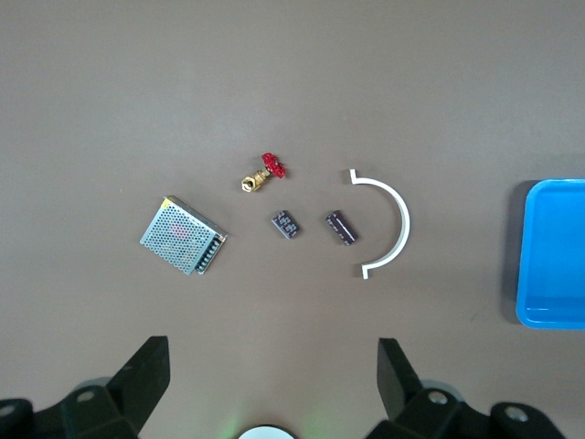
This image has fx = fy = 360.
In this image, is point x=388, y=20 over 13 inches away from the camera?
Yes.
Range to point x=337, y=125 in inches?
Point x=337, y=125 sits about 24.5 inches away.
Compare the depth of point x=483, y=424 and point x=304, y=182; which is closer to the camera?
I'd say point x=483, y=424.
